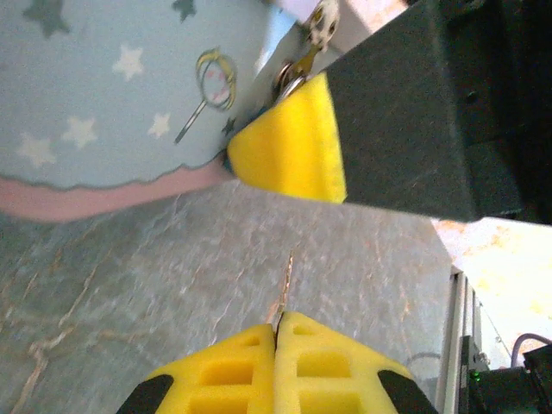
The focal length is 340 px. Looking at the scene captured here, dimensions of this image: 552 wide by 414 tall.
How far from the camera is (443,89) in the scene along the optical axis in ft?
0.274

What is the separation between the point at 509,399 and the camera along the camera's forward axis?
378mm

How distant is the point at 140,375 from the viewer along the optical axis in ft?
0.464

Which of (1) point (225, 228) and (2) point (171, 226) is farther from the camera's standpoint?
(1) point (225, 228)

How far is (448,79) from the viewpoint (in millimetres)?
84

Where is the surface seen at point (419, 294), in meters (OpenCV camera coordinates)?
(0.192, 0.113, 0.439)

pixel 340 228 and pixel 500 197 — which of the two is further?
pixel 340 228

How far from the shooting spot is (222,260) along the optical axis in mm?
204

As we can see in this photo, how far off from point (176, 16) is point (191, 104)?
2.4 centimetres

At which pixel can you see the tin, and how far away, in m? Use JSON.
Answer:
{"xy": [104, 96], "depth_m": 0.086}

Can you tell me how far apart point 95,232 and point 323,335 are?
12.0cm

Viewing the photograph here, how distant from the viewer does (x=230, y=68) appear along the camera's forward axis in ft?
0.336

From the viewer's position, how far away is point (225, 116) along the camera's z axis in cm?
11.2

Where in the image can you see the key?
(286, 285)

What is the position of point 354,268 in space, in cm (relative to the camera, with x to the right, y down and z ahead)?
(8.1, 5.9, 33.1)

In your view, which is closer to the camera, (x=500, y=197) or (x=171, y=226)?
(x=500, y=197)

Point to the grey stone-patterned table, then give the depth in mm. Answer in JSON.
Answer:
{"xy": [130, 294], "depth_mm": 153}

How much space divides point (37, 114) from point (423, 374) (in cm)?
39.7

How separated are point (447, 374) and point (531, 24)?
0.427 metres

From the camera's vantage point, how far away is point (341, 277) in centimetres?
30.5
